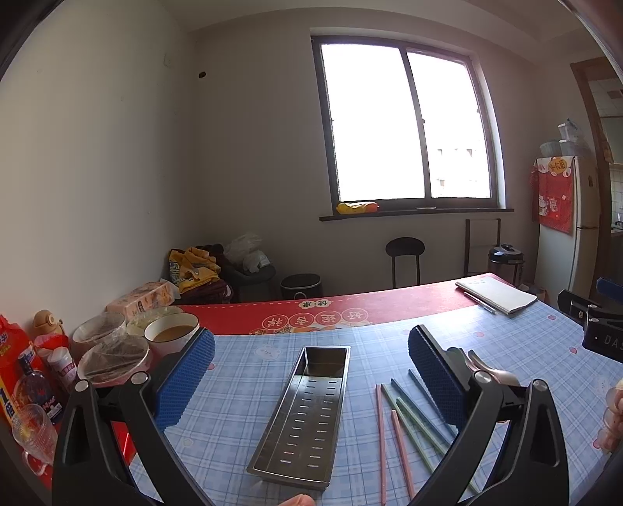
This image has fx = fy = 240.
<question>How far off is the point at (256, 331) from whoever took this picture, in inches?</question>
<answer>Close to 23.5 inches.</answer>
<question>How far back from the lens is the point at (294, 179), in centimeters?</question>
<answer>137.3 centimeters from the camera.</answer>
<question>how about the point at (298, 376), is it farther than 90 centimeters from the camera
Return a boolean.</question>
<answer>False</answer>
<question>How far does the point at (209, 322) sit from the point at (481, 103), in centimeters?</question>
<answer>I get 236.8 centimeters.</answer>
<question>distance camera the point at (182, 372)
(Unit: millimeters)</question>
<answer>It's about 78 millimeters away.</answer>
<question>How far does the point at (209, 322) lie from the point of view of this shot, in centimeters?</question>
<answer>It's about 65.4 centimeters away.</answer>
